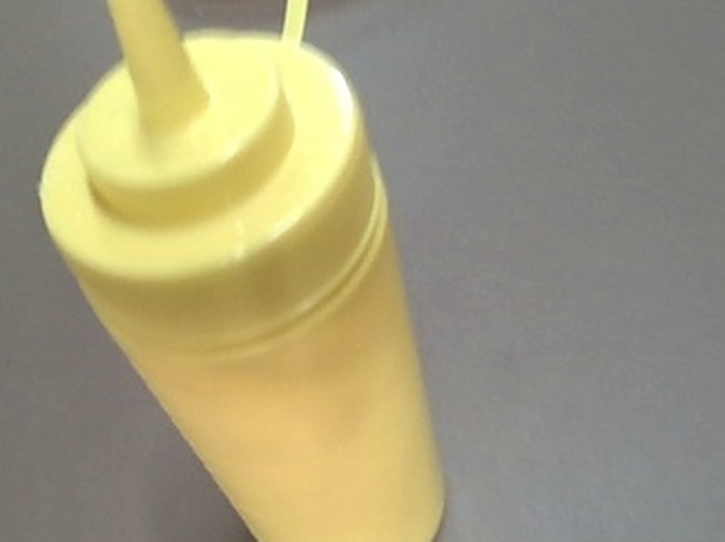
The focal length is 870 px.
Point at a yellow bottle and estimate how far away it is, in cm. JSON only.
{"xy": [210, 192], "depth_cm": 13.9}
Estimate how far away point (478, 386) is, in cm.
29.5
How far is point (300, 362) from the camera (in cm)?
16.1
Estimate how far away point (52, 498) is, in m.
0.315
